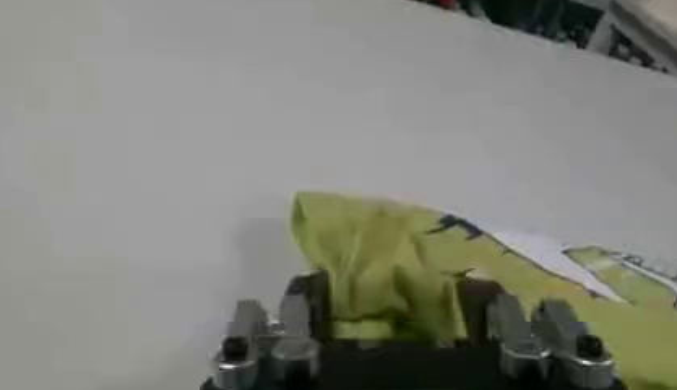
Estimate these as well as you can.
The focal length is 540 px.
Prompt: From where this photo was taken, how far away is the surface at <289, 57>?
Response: The depth is 410 millimeters.

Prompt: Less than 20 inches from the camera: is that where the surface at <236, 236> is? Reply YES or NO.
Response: YES

